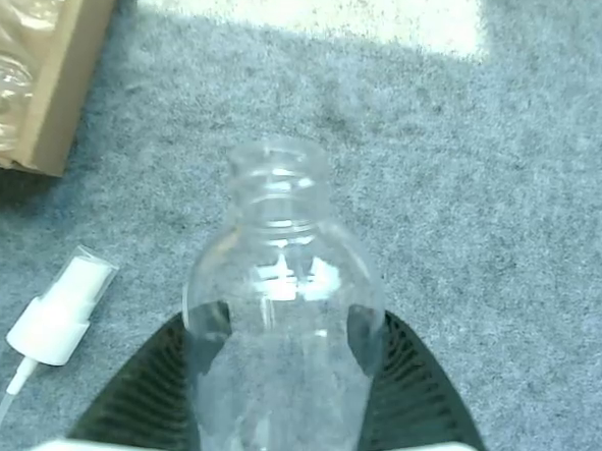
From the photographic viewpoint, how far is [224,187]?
0.636ft

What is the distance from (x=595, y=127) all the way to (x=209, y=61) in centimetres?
19.1

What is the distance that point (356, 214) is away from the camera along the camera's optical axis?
205mm

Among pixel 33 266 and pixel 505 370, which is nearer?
pixel 33 266

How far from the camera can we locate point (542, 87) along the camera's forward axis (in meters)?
0.224

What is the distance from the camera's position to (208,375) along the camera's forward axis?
103 millimetres

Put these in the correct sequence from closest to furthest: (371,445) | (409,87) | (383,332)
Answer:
1. (371,445)
2. (383,332)
3. (409,87)

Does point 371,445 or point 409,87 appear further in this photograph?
point 409,87

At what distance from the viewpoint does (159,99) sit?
0.189m

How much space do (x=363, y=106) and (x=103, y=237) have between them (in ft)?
0.404

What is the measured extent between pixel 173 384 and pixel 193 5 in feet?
0.518

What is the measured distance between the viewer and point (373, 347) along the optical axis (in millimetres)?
108

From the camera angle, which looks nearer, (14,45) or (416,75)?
(14,45)

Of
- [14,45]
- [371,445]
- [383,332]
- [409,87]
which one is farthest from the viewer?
[409,87]

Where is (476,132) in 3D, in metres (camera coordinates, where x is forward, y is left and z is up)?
(0.217, -0.083, 0.044)

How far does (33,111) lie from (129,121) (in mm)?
45

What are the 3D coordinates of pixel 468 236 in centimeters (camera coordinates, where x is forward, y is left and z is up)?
(21.6, -7.9, -0.5)

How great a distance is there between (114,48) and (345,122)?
0.327ft

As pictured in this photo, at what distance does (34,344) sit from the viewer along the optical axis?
0.161 meters

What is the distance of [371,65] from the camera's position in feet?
0.677

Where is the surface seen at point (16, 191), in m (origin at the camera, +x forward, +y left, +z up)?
(0.179, 0.109, 0.013)

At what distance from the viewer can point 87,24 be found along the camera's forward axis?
16.2 cm
